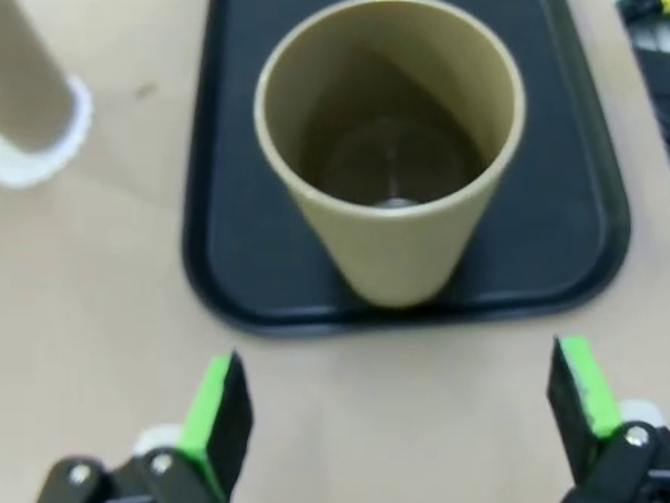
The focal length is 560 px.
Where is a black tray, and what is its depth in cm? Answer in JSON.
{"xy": [580, 183], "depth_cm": 32.2}
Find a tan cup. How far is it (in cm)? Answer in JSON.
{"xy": [392, 151], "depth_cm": 28.1}
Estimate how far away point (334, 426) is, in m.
0.276
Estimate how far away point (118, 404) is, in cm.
28.5
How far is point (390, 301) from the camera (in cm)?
27.5
